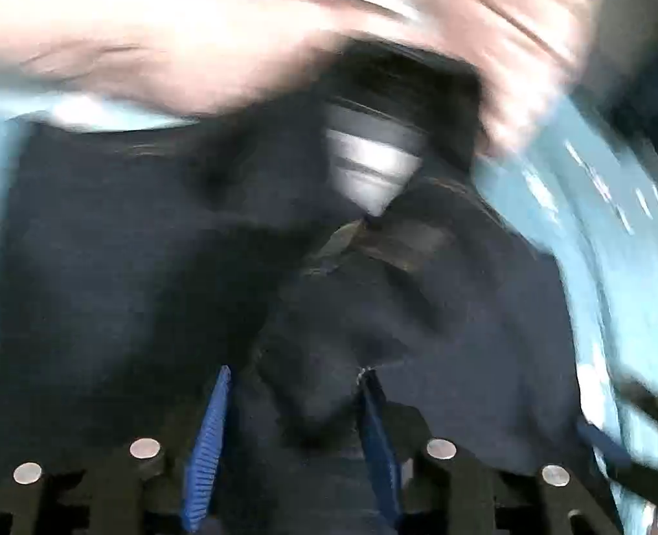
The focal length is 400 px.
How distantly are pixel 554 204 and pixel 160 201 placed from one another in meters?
0.436

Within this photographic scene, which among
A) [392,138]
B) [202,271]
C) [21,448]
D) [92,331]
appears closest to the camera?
[21,448]

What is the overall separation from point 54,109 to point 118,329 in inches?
6.64

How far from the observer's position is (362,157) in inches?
8.72

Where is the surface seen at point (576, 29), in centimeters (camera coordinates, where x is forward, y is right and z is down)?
(21.4, 18.9, -17.6)

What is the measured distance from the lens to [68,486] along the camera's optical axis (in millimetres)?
58

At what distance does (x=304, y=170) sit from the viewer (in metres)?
0.211

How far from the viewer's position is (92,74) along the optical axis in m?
0.192

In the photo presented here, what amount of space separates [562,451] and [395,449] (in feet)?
0.824

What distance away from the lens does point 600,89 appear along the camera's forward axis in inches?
31.86

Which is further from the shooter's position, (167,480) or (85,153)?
(85,153)

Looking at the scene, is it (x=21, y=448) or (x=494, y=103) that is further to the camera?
(x=494, y=103)

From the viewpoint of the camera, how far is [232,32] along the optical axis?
0.192m

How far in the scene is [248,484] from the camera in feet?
0.450

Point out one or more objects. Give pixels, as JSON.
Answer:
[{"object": "jeans", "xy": [322, 310]}]

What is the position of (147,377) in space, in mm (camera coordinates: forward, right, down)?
(148, -75, 46)

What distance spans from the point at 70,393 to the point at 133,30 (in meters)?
0.191

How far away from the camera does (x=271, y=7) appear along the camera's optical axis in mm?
190
